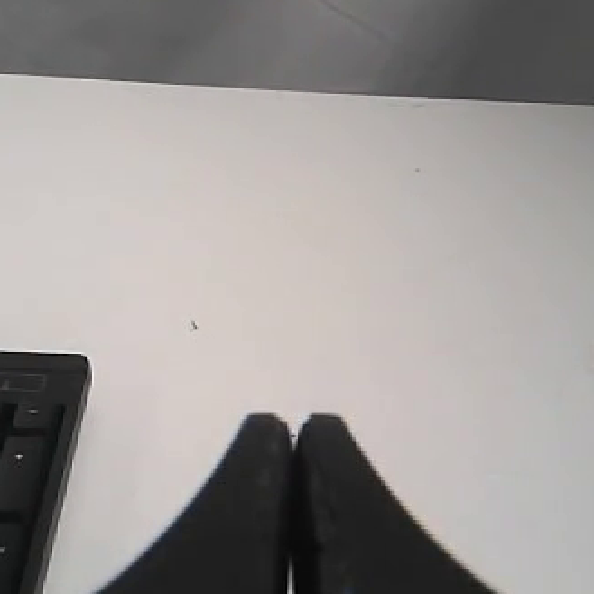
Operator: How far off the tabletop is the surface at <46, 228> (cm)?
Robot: 0.0
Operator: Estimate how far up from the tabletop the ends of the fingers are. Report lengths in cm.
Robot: 16.9
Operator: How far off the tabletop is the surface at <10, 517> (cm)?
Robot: 2.1
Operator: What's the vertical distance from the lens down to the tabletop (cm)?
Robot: 26.3
